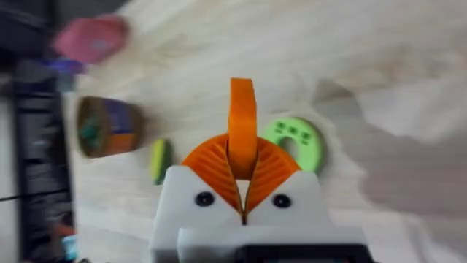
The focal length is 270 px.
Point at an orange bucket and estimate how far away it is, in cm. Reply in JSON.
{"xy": [106, 126], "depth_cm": 54.4}
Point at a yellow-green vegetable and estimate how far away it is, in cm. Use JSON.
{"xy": [158, 161], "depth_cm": 53.3}
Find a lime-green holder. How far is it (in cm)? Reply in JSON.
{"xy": [298, 140], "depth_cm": 35.2}
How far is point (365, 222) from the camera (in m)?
0.32
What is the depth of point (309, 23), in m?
0.36
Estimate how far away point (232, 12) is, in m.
0.44
